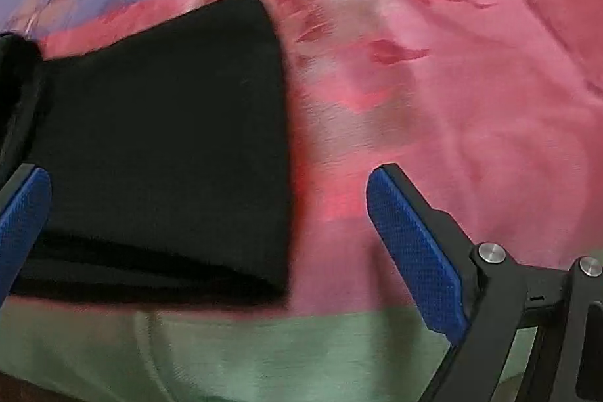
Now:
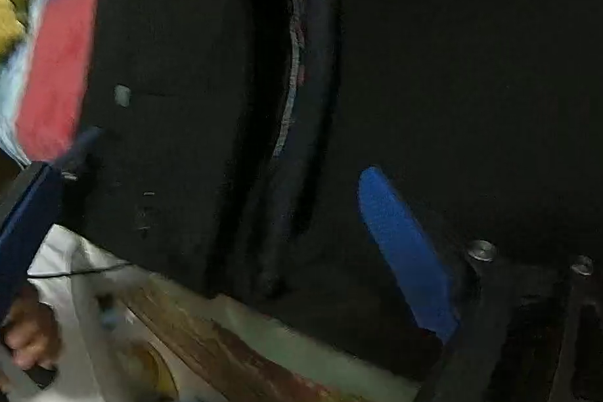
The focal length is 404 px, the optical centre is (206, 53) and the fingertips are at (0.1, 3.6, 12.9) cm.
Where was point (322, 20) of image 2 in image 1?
[29, 109]
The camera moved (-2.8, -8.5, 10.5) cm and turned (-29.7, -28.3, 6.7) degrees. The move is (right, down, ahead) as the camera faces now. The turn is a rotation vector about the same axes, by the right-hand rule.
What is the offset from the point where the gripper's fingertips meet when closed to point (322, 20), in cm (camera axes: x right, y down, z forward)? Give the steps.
Same point in image 1: (29, 109)
Lens distortion: too large to triangulate
Depth by eye ≈ 16.3 cm
Right of the camera = (x - centre x) * depth / focal length = (322 - 206) * 16.3 / 404 = 4.7 cm
Down from the camera = (y - centre y) * depth / focal length = (20 - 53) * 16.3 / 404 = -1.3 cm
From the fingertips = (right, down, depth) - fingertips = (4.7, -1.3, 16.3) - (0.1, 3.6, 12.9) = (4.6, -4.9, 3.4) cm
If I closed now, would that point be between the fingertips? no
